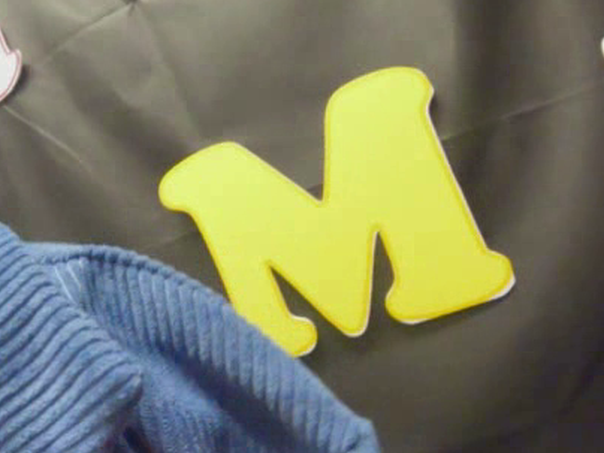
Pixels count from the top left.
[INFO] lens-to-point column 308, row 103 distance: 54 cm
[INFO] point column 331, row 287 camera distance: 53 cm
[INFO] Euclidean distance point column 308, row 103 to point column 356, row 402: 39 cm
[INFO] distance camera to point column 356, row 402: 52 cm
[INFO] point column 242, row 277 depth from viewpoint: 55 cm
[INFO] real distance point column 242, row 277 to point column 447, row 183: 26 cm
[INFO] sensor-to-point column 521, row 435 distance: 48 cm
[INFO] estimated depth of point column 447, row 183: 49 cm
